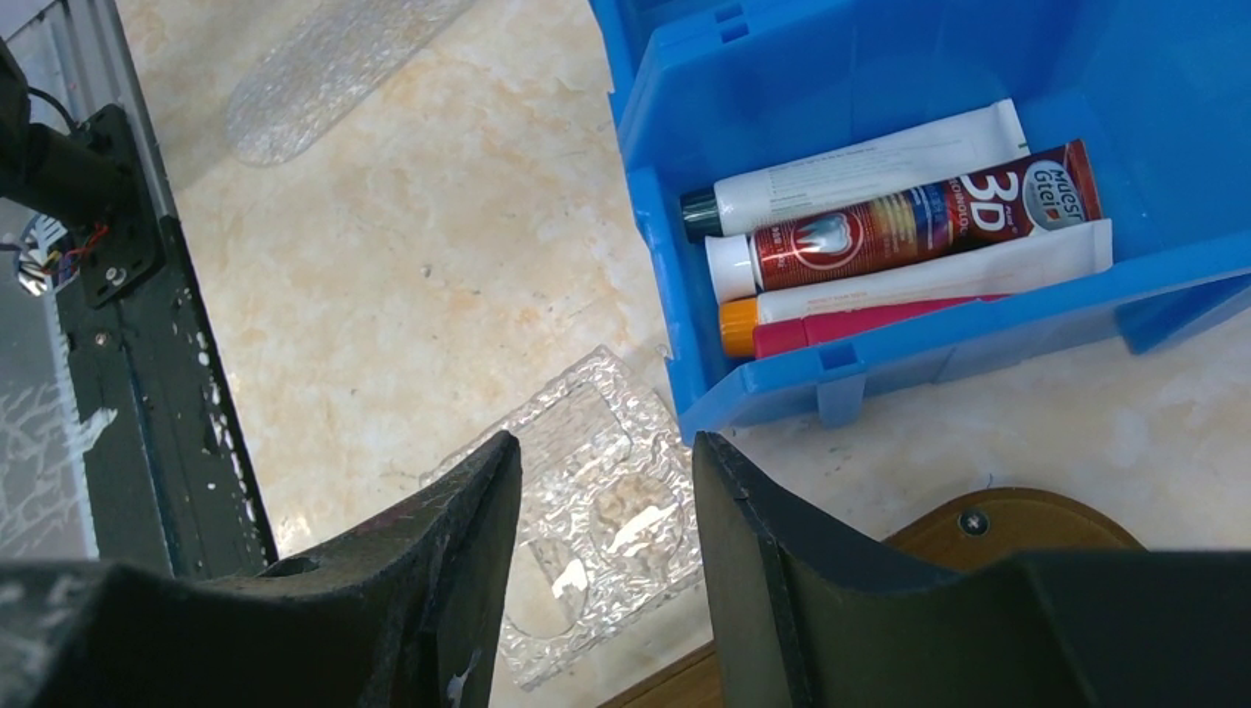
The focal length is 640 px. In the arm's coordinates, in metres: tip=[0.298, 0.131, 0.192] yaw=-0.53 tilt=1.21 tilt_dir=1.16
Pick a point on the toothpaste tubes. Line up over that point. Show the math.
Toothpaste tubes: at (885, 221)
Going straight down, the gripper lands at: (716, 514)
Gap right in the image: about 0.088 m
Gap up in the image: about 0.125 m
Image right, in the arm's axes = (cos(yaw), sin(yaw)) = (cos(-0.53), sin(-0.53)) = (0.863, -0.506)
Image up, in the arm's axes = (-sin(yaw), cos(yaw)) = (0.506, 0.863)
Move = gap right * image right + gap up * image up = 0.088 * (0.863, -0.506) + 0.125 * (0.506, 0.863) = (0.139, 0.063) m
New position = tip + move = (0.298, 0.131) + (0.139, 0.063) = (0.437, 0.194) m
Length of the move = sqrt(0.139^2 + 0.063^2) = 0.153 m
Lined up before moving (within 0.02 m)? 0.153 >= 0.02, so no
